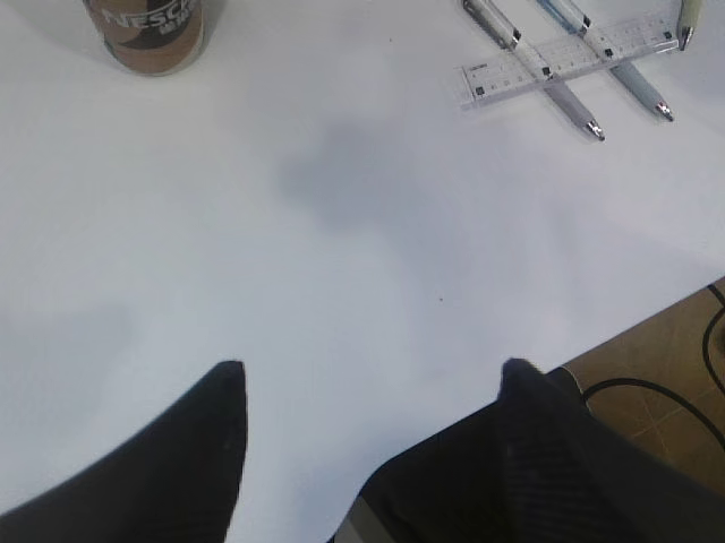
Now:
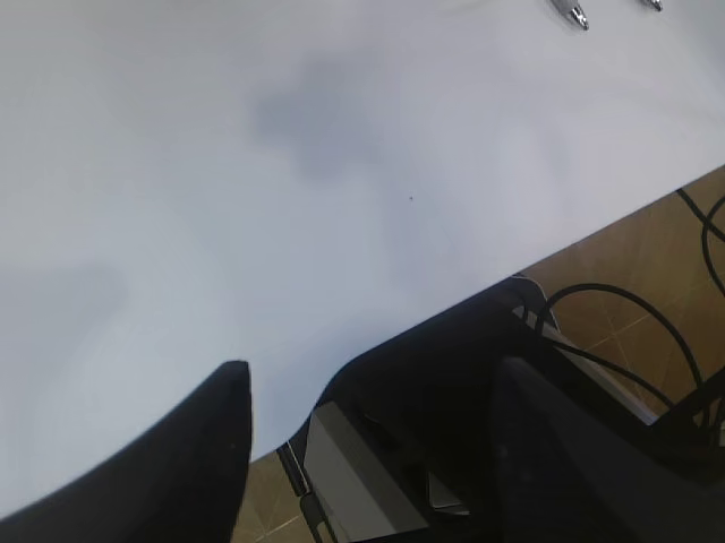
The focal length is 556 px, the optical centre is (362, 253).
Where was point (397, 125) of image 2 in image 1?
[426, 230]
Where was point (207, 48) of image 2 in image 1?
[254, 166]
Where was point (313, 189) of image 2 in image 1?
[348, 292]
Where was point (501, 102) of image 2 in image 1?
[525, 208]
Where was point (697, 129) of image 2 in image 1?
[718, 230]
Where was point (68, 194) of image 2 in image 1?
[123, 300]
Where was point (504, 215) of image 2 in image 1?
[533, 315]
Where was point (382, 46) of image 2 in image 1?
[411, 160]
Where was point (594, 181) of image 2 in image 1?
[620, 281]
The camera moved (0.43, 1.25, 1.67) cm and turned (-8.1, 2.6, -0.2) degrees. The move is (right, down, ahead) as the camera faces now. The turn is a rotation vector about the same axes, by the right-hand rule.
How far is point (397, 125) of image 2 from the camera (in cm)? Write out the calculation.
Match in image 1: (426, 230)
Lens distortion: small
Without the rotation = (426, 230) rotated by (8.1, -2.6, 0.2) degrees = (402, 151)
Disparity in y = 151 - 125 = 26 px
Pixels from centre = 151 - 253 = -102 px
Depth = (focal length * move down - pixels from centre * move ahead) / disparity = (556 * 1.25 - (-102) * 1.67) / 26 = (695 - (-170.34)) / 26 = 865.34 / 26 = 33.3 cm
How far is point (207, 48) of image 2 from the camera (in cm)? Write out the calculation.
Match in image 1: (254, 166)
Lens distortion: small
Without the rotation = (254, 166) rotated by (8.1, -2.6, 0.2) degrees = (224, 81)
Disparity in y = 81 - 48 = 33 px
Pixels from centre = 81 - 253 = -172 px
Depth = (focal length * move down - pixels from centre * move ahead) / disparity = (556 * 1.25 - (-172) * 1.67) / 33 = (695 - (-287.24)) / 33 = 982.24 / 33 = 29.8 cm
